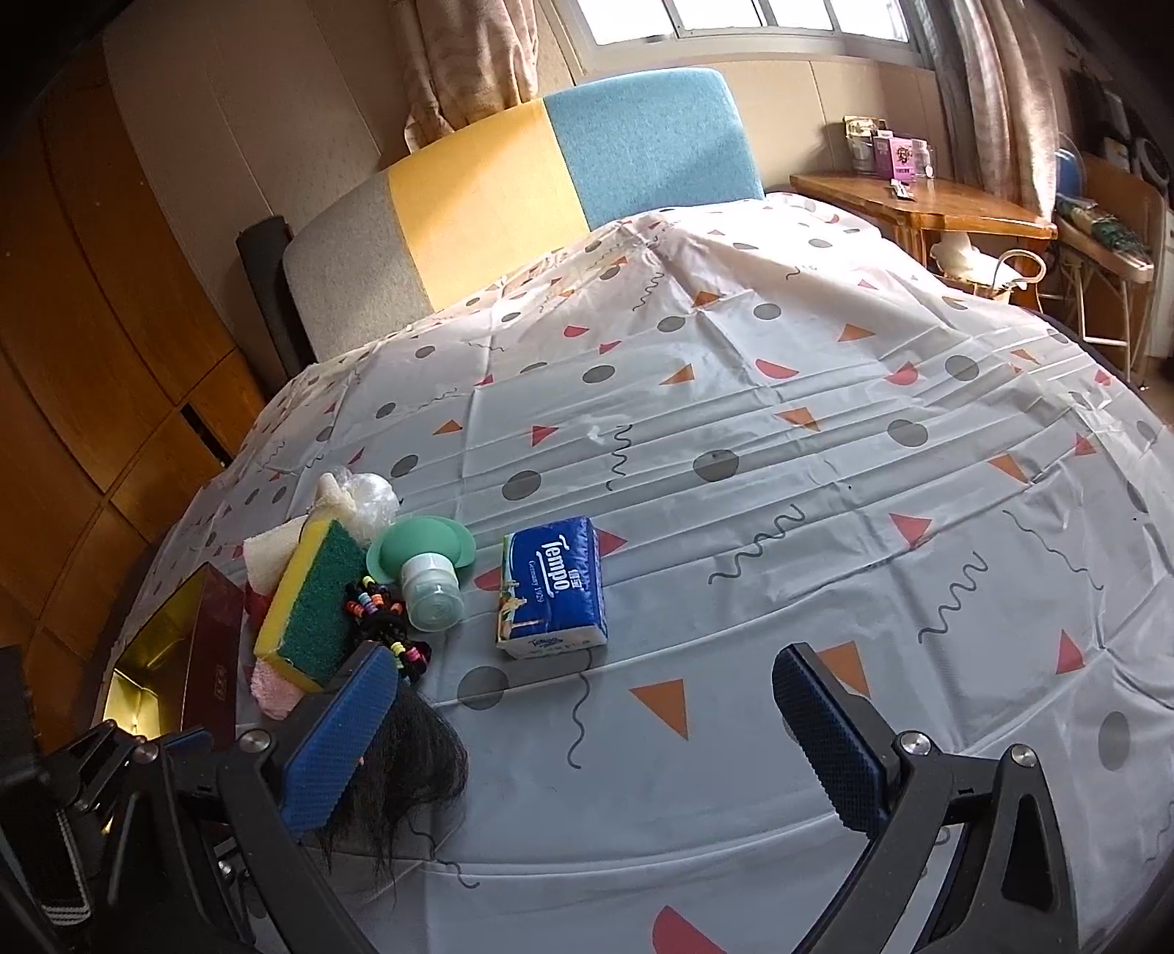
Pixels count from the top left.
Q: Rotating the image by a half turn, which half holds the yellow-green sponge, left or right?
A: Right
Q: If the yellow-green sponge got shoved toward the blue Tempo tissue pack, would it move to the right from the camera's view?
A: Yes
